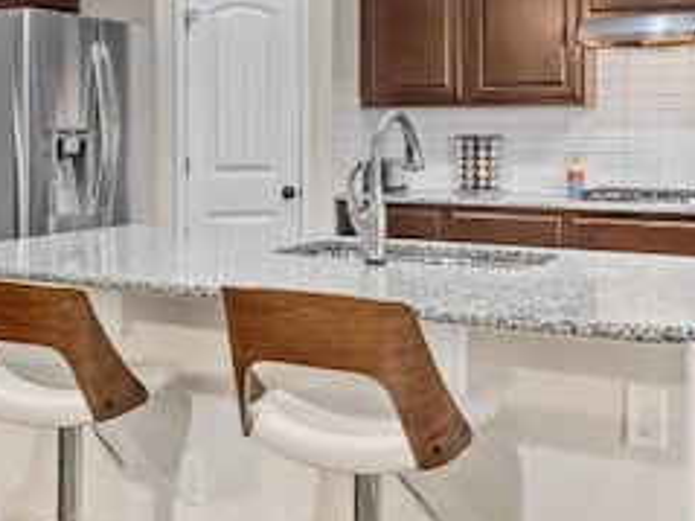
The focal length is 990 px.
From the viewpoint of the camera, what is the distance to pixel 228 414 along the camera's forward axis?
2559 millimetres

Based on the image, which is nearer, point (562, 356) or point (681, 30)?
point (562, 356)

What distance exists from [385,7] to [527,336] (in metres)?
3.50

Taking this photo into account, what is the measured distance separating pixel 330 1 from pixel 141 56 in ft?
3.59

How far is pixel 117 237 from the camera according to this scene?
3059mm

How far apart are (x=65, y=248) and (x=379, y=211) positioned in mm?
934

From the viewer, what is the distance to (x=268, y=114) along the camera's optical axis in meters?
5.15

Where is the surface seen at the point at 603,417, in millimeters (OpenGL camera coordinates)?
(517, -311, -2138)

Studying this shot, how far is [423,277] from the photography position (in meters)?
2.33

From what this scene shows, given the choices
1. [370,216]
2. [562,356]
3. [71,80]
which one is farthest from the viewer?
[71,80]

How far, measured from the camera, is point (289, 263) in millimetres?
2562

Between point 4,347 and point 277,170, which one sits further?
point 277,170

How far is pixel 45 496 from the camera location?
2.86 m

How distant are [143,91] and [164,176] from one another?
458 mm

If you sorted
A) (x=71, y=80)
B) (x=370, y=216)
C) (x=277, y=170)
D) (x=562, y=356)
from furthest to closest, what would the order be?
(x=277, y=170), (x=71, y=80), (x=370, y=216), (x=562, y=356)

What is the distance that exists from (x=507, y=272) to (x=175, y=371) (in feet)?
2.78

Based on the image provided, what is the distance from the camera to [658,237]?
464 centimetres

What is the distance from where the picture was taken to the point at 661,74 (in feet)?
16.7

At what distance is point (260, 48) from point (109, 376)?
10.5ft

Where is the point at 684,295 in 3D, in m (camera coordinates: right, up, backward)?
(0.70, -0.06, -2.16)

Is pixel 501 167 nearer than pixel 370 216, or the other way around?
pixel 370 216

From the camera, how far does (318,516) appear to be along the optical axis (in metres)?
2.48

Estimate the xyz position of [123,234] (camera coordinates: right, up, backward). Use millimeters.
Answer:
(-724, 87, -3142)
